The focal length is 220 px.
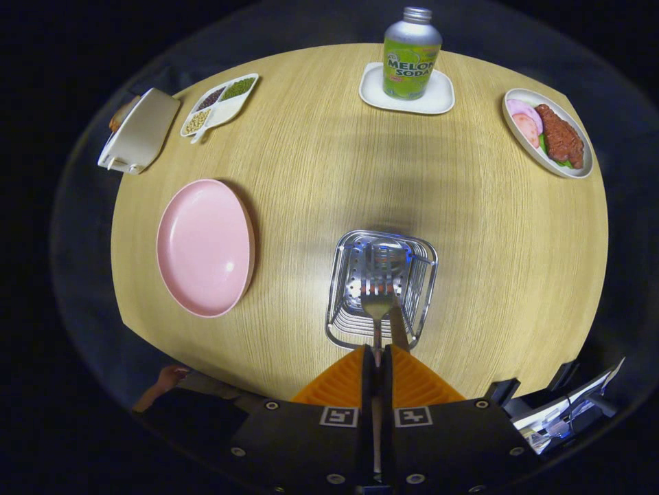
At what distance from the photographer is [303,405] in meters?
0.07

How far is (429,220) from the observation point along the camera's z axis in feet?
0.78

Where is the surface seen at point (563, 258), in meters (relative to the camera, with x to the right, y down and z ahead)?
(0.322, 0.013, 0.186)

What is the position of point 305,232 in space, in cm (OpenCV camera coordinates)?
(-3.0, -2.1, 27.6)

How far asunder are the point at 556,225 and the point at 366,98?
34.0 cm

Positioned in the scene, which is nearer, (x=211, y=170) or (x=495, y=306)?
(x=495, y=306)

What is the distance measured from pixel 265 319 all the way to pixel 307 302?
7.5cm

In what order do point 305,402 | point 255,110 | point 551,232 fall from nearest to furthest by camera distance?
point 305,402 → point 551,232 → point 255,110

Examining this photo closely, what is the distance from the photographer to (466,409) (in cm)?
4.9

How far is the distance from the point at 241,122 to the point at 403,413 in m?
0.43

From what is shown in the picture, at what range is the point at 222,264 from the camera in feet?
0.96

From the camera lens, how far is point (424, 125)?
0.777ft

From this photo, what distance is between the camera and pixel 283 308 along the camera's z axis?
0.29m

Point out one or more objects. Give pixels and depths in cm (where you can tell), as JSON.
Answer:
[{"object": "soda bottle", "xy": [410, 55]}, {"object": "beige container", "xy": [139, 130]}, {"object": "wire cutlery holder", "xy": [342, 275]}, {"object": "pink plate", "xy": [205, 247], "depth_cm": 30.0}, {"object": "spoon", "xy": [388, 258]}, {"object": "metal fork", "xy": [378, 302]}]

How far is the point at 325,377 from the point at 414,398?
4.7 centimetres

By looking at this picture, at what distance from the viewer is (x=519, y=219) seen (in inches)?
8.14

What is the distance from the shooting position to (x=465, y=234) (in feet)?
0.75
